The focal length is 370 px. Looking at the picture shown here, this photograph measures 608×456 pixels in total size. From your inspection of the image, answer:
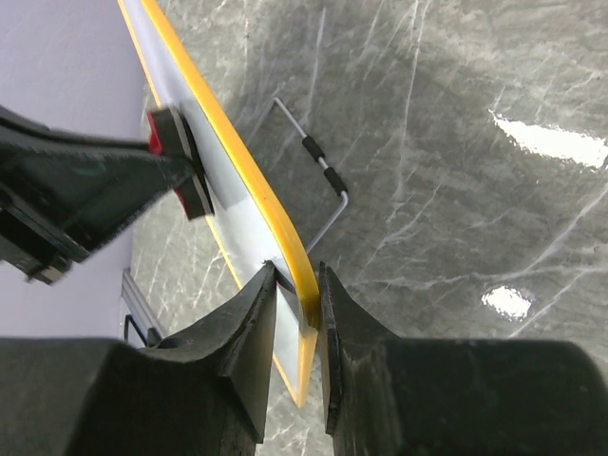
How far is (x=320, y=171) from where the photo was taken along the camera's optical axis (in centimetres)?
34.5

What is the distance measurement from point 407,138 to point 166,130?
16.6 centimetres

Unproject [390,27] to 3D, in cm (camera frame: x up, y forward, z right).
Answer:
(15.0, 28.0, 6.0)

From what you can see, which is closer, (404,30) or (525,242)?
(525,242)

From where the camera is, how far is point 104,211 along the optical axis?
0.221 metres

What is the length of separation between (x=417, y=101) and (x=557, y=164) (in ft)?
0.338

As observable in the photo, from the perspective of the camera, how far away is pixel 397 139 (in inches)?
11.11

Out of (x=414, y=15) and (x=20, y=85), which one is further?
(x=20, y=85)

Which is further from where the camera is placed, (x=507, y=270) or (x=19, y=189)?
(x=507, y=270)

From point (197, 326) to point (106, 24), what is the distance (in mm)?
740

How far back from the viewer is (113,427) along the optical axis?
1.21 inches

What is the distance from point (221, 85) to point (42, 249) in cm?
33.1

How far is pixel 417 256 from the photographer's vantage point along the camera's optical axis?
275 millimetres

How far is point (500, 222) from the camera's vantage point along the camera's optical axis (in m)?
0.230

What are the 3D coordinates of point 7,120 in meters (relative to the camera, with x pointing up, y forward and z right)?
(0.057, 0.199, -0.164)

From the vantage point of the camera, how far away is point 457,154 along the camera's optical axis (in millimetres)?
248

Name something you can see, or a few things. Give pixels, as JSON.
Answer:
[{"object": "wire stand", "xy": [333, 180]}]

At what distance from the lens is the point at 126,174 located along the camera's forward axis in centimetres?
21.7
